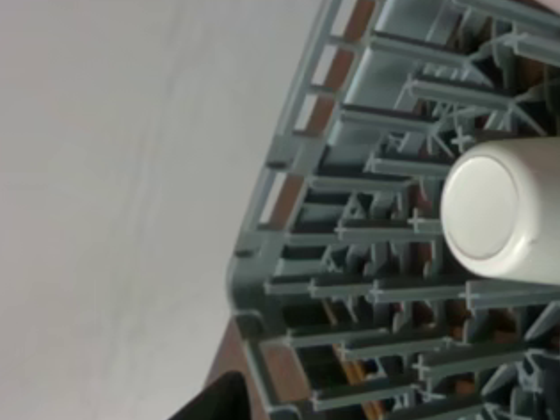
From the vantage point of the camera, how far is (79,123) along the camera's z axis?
54.3cm

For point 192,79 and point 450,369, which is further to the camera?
point 192,79

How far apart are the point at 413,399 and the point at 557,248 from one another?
0.801 ft

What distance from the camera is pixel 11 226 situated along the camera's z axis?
598 millimetres

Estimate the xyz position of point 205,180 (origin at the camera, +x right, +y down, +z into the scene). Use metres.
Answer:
(-0.074, -0.030, 0.621)

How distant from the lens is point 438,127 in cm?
39.3

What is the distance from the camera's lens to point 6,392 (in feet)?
2.491

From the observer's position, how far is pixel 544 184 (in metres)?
0.213

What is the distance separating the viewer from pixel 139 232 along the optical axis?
2.112 feet

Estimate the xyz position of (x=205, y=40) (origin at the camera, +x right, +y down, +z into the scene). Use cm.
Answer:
(-6.2, -14.7, 51.8)

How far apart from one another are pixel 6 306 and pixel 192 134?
0.280 metres

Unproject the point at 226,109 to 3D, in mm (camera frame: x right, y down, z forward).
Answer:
(-48, -96, 570)

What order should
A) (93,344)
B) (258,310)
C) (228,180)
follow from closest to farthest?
(258,310), (228,180), (93,344)

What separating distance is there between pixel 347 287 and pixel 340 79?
0.493 ft

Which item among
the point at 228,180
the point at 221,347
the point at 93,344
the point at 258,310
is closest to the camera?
the point at 258,310

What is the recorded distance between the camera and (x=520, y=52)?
236mm

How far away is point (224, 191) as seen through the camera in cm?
63.8

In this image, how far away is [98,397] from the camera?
0.819 meters

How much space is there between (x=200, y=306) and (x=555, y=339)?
0.514 m

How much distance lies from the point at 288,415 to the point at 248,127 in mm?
284

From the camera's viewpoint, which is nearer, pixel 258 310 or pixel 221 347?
pixel 258 310

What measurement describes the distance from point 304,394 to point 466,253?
0.836 ft

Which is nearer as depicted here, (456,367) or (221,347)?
(456,367)
